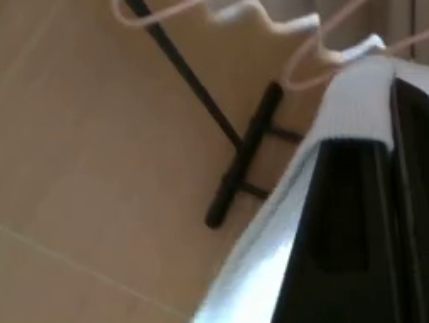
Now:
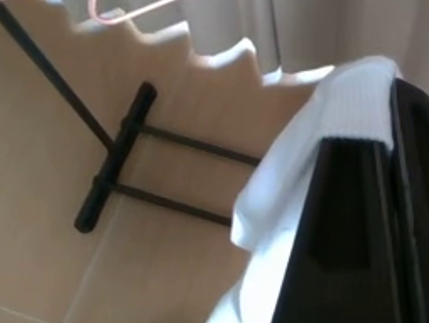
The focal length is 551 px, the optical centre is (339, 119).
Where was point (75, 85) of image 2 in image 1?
[206, 82]
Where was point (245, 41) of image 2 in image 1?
[374, 37]
